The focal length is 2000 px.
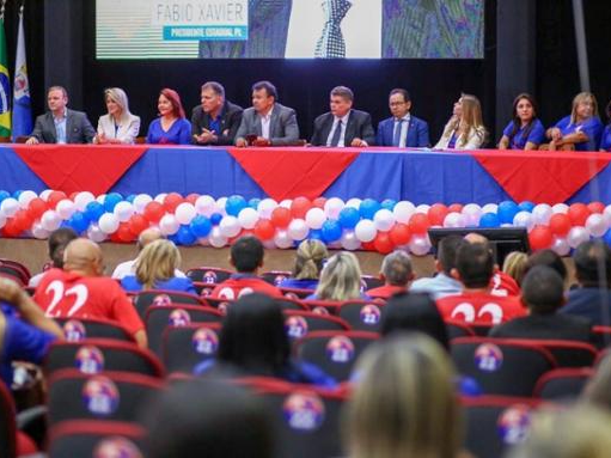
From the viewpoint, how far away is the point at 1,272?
1155 cm

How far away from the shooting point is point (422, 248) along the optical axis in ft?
47.5

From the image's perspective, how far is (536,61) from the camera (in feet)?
68.7

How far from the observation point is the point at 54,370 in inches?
243

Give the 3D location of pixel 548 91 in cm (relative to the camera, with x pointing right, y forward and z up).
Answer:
(255, 2108, 145)

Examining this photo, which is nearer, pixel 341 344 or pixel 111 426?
pixel 111 426

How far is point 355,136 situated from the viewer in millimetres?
17205

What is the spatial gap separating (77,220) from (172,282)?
5.60 metres

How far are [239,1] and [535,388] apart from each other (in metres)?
15.0

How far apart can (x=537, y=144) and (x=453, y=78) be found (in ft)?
15.8

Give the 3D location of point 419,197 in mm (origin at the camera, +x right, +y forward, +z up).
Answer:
(862, 15219, 236)

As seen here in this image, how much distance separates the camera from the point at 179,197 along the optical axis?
50.5 ft

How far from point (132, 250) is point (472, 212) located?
2752 mm

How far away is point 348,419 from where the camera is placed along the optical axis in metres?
3.36

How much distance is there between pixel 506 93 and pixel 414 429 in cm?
1662

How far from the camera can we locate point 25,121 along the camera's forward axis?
21130mm

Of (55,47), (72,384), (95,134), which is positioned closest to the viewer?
(72,384)

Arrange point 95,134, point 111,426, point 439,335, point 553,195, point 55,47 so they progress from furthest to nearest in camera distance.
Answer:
1. point 55,47
2. point 95,134
3. point 553,195
4. point 439,335
5. point 111,426

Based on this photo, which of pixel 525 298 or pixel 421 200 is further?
pixel 421 200

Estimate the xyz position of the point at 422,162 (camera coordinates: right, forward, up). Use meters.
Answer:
(0.88, 15.13, 0.51)

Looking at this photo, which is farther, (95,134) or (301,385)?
(95,134)

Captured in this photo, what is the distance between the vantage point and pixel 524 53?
19528mm

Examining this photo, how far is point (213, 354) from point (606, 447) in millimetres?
4087
